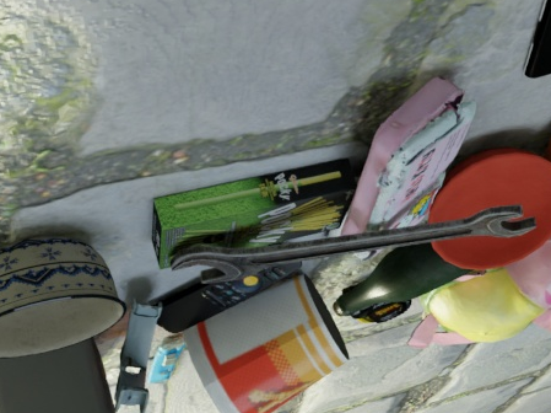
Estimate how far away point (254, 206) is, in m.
0.844
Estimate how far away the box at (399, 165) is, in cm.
82.7
